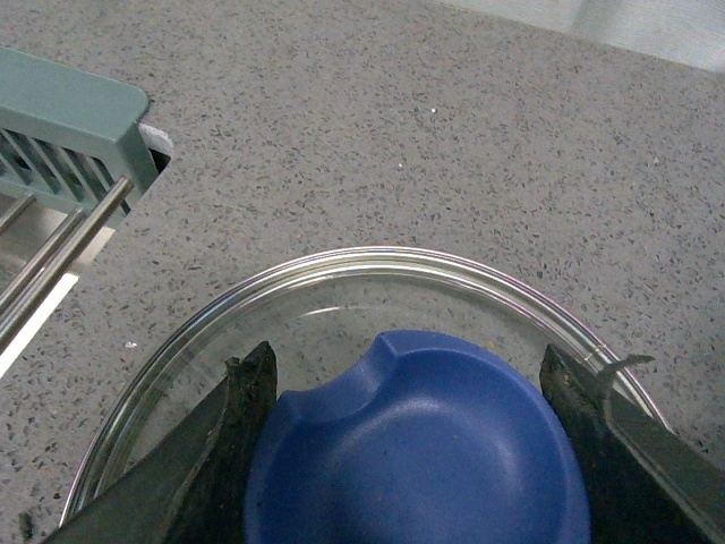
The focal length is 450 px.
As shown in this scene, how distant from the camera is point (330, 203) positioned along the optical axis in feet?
0.64

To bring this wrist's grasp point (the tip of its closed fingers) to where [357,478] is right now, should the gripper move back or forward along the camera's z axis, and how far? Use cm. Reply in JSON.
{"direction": "back", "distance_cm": 2.0}

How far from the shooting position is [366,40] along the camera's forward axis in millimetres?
265

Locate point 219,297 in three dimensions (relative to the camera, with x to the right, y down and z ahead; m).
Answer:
(-0.047, 0.006, 0.150)

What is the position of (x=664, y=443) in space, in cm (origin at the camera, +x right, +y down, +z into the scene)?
(4.7, 2.5, 6.9)

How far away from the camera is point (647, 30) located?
28.0 cm

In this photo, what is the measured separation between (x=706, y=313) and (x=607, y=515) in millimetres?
141

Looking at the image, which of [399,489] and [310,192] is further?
[310,192]

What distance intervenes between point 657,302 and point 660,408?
4.6 cm

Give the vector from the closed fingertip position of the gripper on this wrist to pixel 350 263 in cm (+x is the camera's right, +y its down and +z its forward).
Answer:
(-1.4, -2.4, 6.1)

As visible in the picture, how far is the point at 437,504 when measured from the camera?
0.08 meters

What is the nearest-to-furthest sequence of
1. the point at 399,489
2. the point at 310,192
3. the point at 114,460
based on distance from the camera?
the point at 399,489 → the point at 114,460 → the point at 310,192

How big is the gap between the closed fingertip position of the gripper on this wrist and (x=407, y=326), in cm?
6.2

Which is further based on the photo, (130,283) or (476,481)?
(130,283)

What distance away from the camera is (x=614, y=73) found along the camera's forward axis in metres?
0.27

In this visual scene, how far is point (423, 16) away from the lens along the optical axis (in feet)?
0.93

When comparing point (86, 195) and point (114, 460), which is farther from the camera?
point (86, 195)

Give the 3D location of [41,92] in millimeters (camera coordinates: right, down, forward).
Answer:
(-151, -88, 212)

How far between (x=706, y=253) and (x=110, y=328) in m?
0.24

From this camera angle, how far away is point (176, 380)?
13.9 cm

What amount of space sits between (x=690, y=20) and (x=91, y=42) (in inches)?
13.63

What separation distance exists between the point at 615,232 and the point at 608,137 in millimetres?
67

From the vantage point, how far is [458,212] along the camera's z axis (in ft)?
0.64

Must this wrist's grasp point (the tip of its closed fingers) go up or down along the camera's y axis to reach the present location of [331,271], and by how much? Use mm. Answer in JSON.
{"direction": "up", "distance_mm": 21}

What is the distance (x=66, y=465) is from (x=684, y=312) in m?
0.22

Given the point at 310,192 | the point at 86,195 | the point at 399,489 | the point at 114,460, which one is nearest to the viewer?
the point at 399,489

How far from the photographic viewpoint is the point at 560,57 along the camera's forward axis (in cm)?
27.2
